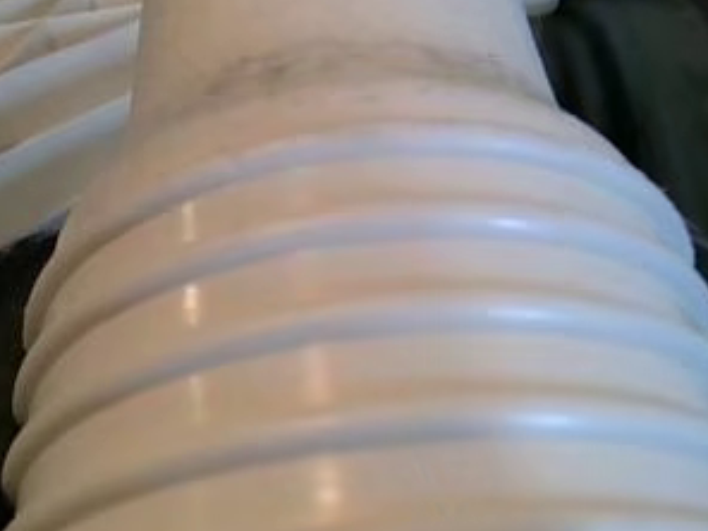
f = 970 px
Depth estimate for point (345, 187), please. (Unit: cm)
~5.8 centimeters
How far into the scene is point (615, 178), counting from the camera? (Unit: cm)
~6.5 centimeters
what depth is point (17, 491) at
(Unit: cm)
~6.1 centimeters
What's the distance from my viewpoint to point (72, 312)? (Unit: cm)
~5.9 centimeters
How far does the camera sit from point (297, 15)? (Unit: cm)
~6.4 centimeters
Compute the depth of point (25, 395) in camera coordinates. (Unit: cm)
~6.2 centimeters
